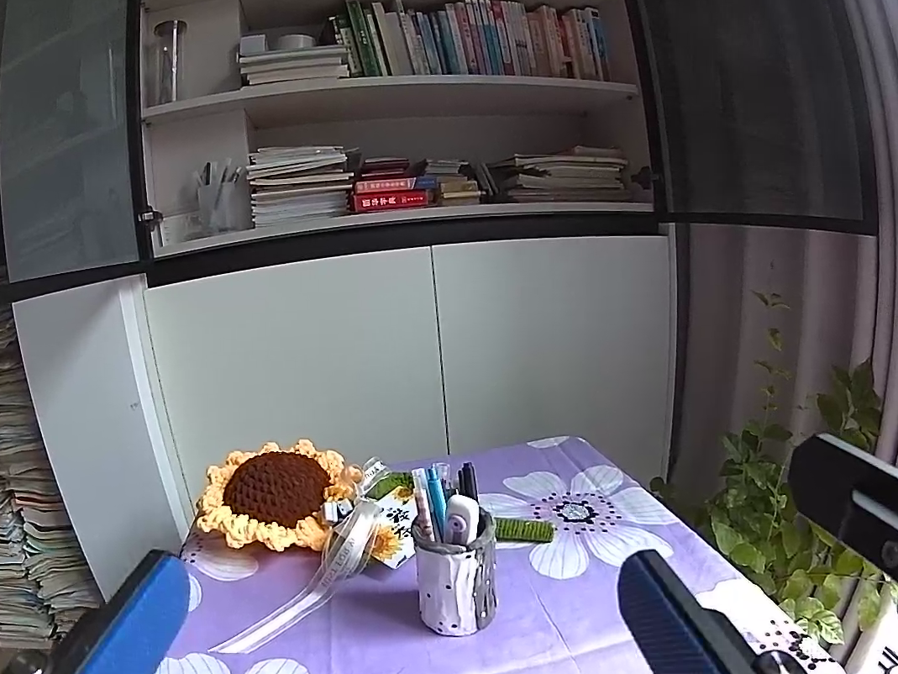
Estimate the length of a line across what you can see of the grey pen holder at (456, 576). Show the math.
Real size ≈ 6.5 cm
Edges: (418, 578), (494, 571)
Apparent size = √((494 - 418)² + (578 - 571)²) = 76 px
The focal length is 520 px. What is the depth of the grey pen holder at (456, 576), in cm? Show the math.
Distance from the camera = focal length · real size / apparent size = 520 · 6.5 / 76 = 44.5 cm
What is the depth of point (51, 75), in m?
0.630
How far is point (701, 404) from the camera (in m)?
1.064
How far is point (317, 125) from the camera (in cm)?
107.6
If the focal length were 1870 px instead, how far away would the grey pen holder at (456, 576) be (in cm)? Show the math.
Distance from the camera = focal length · real size / apparent size = 1870 · 6.5 / 76 = 159.9 cm
